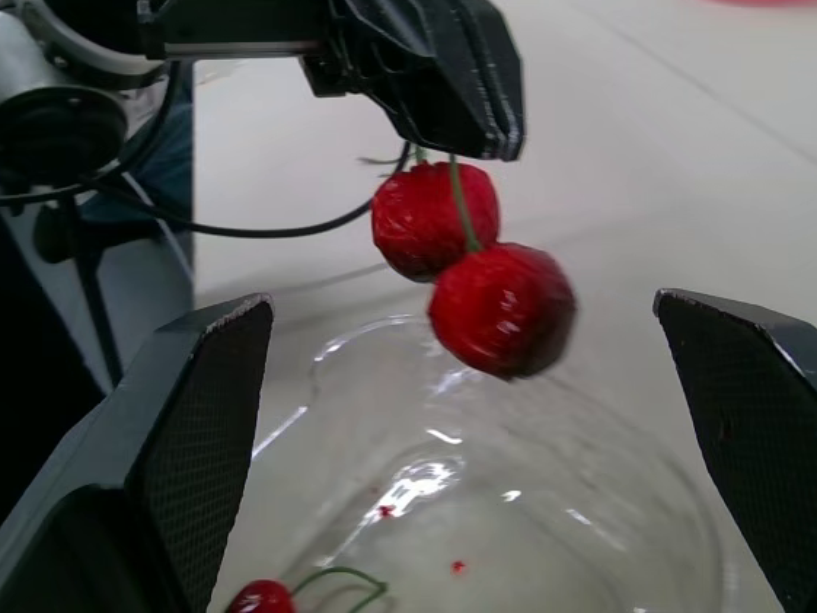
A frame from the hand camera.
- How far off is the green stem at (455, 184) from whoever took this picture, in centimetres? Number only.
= 12.5
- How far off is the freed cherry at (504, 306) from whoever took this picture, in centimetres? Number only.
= 10.3
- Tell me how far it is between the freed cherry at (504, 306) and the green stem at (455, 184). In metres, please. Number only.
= 0.034
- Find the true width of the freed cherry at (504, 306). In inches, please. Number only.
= 1.0
